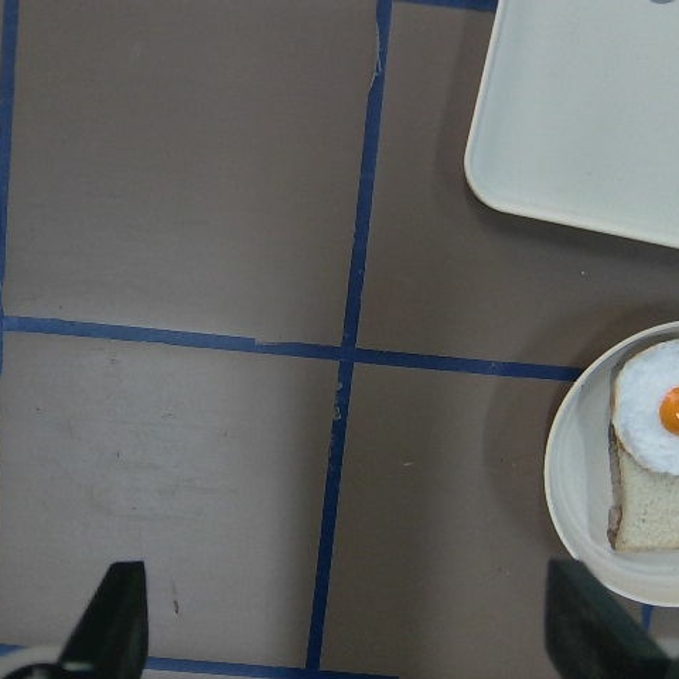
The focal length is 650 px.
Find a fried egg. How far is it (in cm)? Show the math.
Position in the image: (676, 389)
Opposite edges: (675, 340), (675, 474)
Apparent size = 474 − 340 = 134 px
Actual size ≈ 9.1 cm
Depth = focal length × actual size ÷ apparent size = 650 × 9.1 ÷ 134 = 44.1 cm
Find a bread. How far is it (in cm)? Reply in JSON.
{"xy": [661, 509], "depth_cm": 45.0}
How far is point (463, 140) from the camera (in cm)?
43.7
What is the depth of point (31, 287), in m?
0.442
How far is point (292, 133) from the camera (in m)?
0.434
